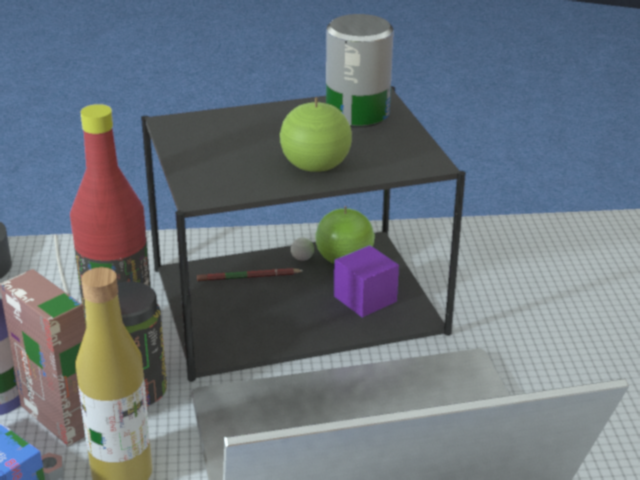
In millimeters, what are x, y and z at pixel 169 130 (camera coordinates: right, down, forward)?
(-169, -123, 1263)

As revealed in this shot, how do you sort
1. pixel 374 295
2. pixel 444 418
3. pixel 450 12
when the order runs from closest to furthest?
pixel 444 418, pixel 374 295, pixel 450 12

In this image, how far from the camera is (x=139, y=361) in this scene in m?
1.029

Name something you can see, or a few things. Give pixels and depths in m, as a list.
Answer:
- nut (55, 465): 1.093 m
- laptop (403, 439): 0.906 m

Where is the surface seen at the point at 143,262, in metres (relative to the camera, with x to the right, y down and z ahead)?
(-0.186, 0.024, 1.182)

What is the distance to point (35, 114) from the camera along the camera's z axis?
11.573ft

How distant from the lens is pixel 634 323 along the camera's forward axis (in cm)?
131.8

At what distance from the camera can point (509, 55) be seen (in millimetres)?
3948

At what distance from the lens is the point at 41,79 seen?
3.750 m

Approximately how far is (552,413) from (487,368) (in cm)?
30.1

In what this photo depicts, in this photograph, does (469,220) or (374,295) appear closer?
(374,295)

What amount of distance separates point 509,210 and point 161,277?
1.822m

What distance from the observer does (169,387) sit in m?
1.215

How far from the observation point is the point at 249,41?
4039 millimetres

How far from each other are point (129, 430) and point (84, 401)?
0.165 ft

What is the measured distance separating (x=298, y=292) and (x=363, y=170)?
22.7 cm

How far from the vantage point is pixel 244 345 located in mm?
1266

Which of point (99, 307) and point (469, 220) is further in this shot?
point (469, 220)
